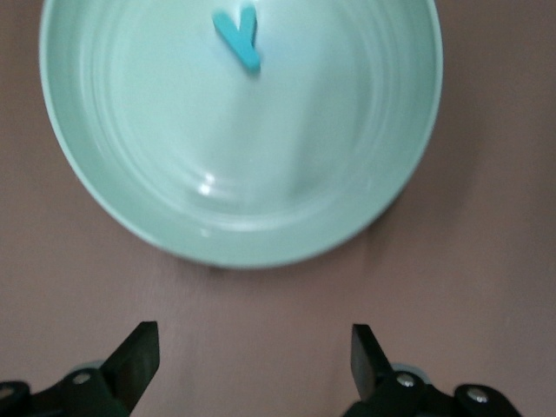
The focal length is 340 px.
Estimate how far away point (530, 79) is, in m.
0.19
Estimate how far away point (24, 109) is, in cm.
19.0
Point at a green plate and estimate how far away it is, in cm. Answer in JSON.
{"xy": [234, 167], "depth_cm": 19.1}
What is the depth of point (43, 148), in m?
0.19
